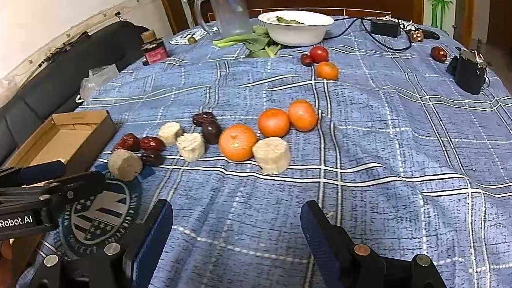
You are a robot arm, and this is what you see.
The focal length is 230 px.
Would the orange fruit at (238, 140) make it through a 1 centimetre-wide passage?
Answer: No.
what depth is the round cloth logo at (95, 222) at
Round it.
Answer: It's 20 centimetres away.
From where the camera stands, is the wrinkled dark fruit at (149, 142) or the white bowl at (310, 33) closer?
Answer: The wrinkled dark fruit is nearer the lens.
